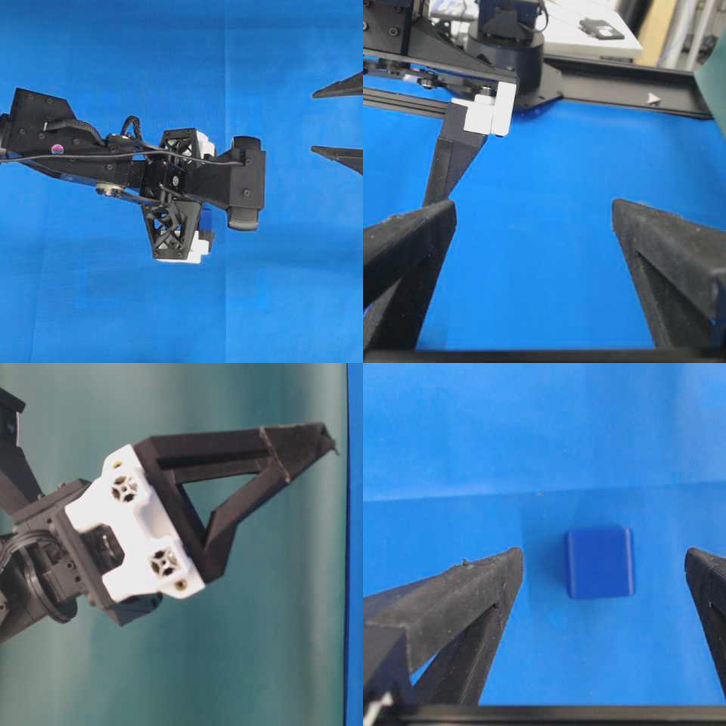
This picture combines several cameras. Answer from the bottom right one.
Determine the physical width of the block at x=598, y=561. (Unit: cm) Round it.
4 centimetres

